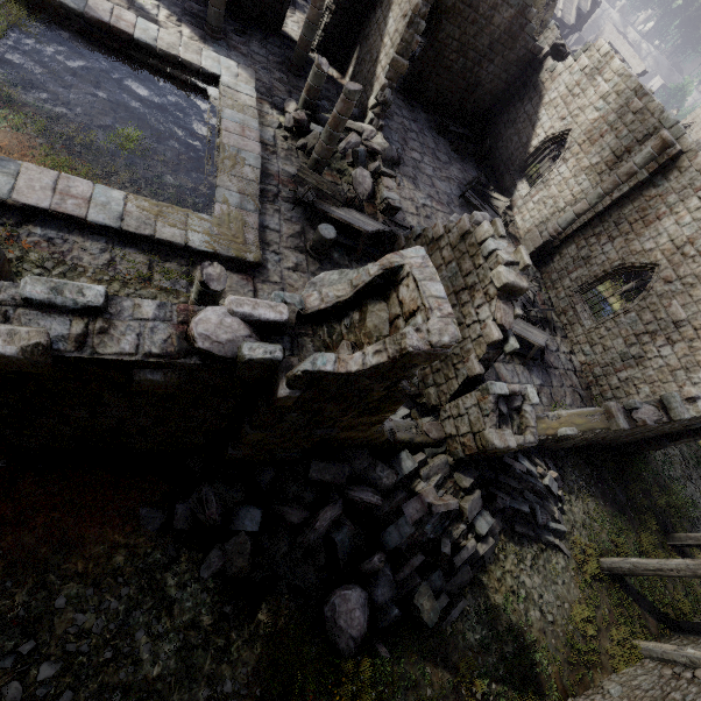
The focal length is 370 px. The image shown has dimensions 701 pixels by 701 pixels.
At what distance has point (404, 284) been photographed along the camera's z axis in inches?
158

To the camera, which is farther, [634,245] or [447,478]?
[634,245]

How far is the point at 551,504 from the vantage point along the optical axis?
11130 millimetres

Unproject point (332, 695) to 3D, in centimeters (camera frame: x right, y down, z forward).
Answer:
(-31, 585, 628)

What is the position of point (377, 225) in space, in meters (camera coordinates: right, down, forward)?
(0.90, -4.20, 12.53)

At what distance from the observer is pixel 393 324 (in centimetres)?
414

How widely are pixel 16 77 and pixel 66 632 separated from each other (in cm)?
1324

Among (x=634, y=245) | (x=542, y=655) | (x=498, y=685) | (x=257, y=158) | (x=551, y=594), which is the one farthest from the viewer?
(x=634, y=245)

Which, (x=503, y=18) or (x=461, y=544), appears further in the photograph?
(x=503, y=18)

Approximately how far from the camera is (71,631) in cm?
523

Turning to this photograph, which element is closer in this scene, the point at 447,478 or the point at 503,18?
the point at 447,478

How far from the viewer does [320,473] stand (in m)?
7.39

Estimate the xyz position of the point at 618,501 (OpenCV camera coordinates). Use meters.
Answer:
(9.64, 5.42, 13.41)

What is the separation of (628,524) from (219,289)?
49.6ft

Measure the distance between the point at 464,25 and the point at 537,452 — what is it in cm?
2020

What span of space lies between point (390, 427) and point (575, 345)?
42.6 feet

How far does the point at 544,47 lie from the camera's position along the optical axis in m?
19.6

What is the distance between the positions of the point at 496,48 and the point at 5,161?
22076mm

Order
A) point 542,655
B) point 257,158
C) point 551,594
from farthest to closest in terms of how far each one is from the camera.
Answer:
1. point 257,158
2. point 551,594
3. point 542,655

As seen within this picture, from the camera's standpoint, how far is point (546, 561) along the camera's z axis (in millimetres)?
10277

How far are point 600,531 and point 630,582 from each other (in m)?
1.52

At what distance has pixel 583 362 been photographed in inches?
644

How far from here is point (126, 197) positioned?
9172mm
